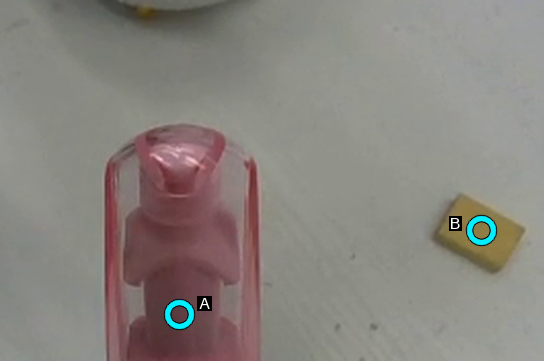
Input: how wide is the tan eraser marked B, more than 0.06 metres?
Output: nope
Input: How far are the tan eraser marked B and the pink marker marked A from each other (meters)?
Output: around 0.266 metres
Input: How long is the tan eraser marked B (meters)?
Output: around 0.035 metres
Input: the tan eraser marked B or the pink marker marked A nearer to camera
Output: the pink marker
